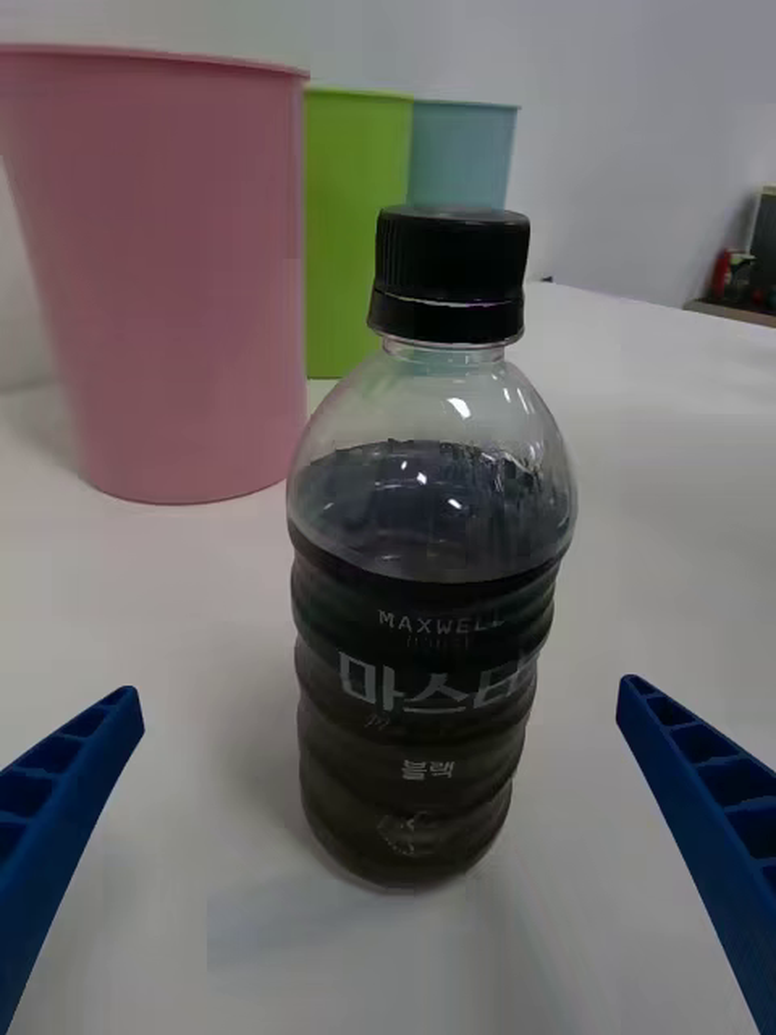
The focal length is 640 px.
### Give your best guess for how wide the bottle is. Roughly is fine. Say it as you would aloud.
Six centimetres

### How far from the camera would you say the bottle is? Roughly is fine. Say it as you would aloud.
Thirteen centimetres

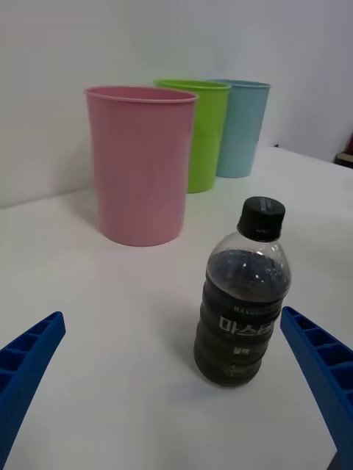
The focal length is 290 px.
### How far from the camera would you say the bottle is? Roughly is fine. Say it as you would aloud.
Twenty-two centimetres

